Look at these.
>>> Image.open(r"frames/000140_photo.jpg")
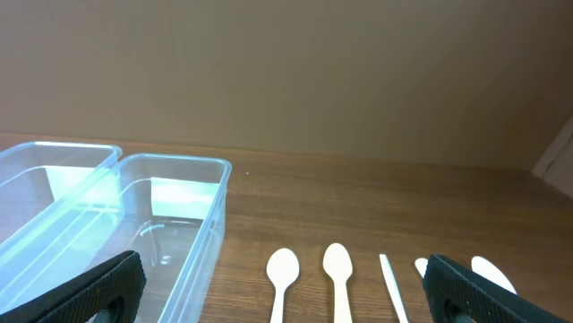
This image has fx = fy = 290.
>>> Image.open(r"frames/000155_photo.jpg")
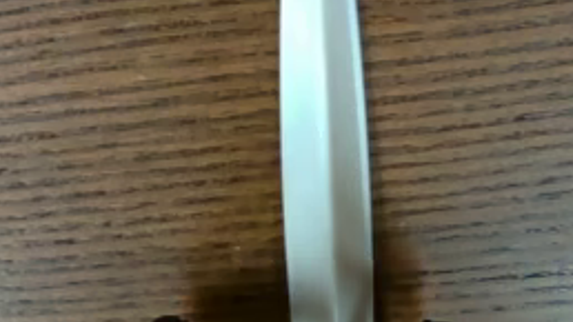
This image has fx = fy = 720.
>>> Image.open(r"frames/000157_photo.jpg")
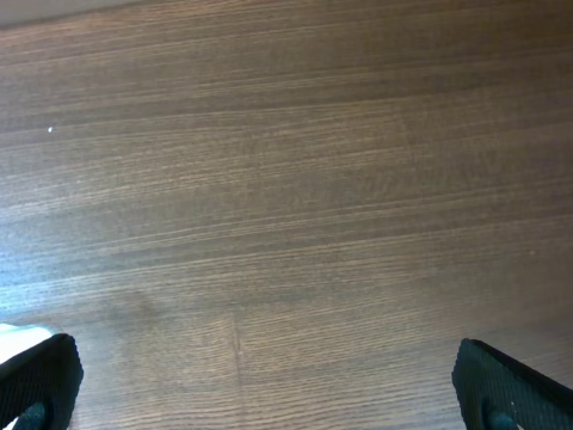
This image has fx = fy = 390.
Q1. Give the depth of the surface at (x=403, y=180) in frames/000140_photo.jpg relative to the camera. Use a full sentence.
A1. From where the picture was taken, the surface at (x=403, y=180) in frames/000140_photo.jpg is about 55.3 cm away.

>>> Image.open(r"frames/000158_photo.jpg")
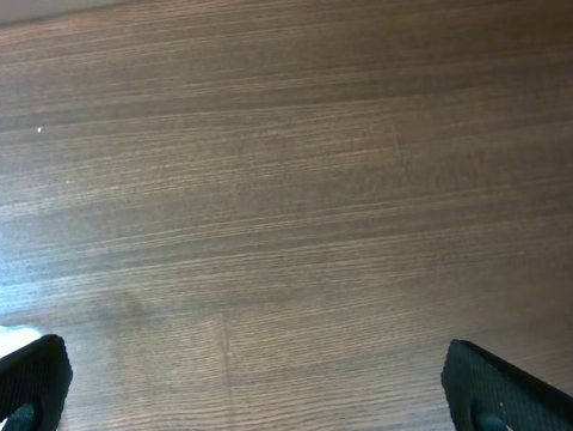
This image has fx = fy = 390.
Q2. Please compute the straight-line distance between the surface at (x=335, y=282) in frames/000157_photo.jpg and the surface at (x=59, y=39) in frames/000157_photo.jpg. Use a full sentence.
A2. As the crow flies, the surface at (x=335, y=282) in frames/000157_photo.jpg to the surface at (x=59, y=39) in frames/000157_photo.jpg is 32.3 cm.

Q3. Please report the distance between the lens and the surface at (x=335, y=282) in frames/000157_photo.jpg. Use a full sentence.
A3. Relative to the camera, the surface at (x=335, y=282) in frames/000157_photo.jpg sits at a depth of 31.1 cm.

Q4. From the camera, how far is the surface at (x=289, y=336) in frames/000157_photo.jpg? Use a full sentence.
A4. Measured from the camera, the surface at (x=289, y=336) in frames/000157_photo.jpg is 30.1 cm away.

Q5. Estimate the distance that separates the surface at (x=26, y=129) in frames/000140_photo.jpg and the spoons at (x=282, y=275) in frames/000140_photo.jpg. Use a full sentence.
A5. The segment joining the surface at (x=26, y=129) in frames/000140_photo.jpg and the spoons at (x=282, y=275) in frames/000140_photo.jpg has a length of 67.6 cm.

